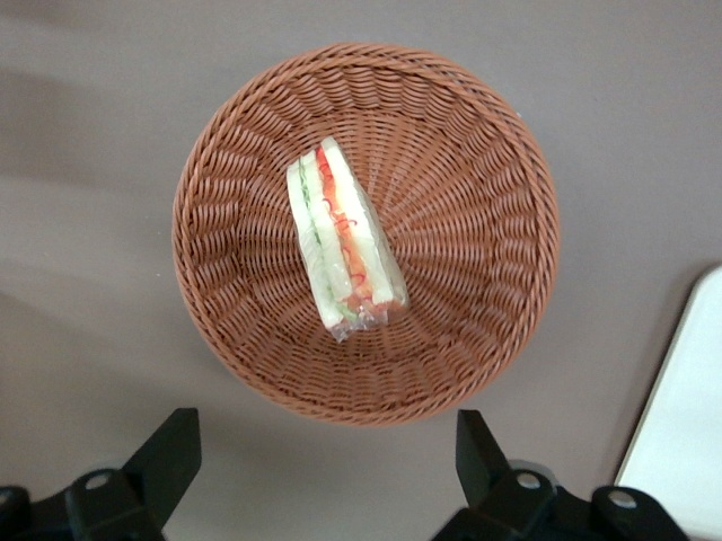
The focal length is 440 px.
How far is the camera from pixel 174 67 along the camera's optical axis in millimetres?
355

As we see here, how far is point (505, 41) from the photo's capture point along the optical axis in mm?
343

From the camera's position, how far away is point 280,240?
0.37 metres

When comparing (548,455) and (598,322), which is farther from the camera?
(548,455)

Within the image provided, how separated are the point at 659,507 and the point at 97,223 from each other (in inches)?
16.95

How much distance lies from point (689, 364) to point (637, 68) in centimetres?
26.4

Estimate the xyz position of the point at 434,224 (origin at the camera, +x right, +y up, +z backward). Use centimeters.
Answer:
(5.8, 4.3, -36.1)

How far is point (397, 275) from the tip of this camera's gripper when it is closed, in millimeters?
159

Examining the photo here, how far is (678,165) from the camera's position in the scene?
1.180ft

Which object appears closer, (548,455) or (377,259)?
(377,259)

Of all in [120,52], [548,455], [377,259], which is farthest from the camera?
[548,455]

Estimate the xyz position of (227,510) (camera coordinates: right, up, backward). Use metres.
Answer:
(-0.142, -0.243, -0.452)

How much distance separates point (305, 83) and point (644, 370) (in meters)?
0.39

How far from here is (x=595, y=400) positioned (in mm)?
410

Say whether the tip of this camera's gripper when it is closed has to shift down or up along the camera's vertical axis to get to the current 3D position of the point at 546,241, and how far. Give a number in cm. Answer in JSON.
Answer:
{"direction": "up", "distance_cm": 7.8}

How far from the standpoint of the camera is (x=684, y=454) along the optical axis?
1.373ft

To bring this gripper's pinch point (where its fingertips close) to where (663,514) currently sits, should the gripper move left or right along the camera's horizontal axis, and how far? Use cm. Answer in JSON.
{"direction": "right", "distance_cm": 7.5}

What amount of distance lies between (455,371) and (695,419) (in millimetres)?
248

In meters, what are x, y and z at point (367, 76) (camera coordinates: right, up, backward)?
(0.002, 0.143, -0.311)

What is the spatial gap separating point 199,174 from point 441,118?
0.19m

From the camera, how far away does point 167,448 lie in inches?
4.84

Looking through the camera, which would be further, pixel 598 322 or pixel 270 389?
pixel 598 322

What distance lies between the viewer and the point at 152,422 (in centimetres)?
43.1

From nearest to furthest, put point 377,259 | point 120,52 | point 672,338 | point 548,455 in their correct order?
1. point 377,259
2. point 120,52
3. point 672,338
4. point 548,455

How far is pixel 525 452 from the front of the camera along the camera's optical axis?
425 millimetres

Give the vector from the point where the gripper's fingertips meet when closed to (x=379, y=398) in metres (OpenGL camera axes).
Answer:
(0.025, -0.051, -0.207)

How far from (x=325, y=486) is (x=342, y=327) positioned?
25.7 centimetres
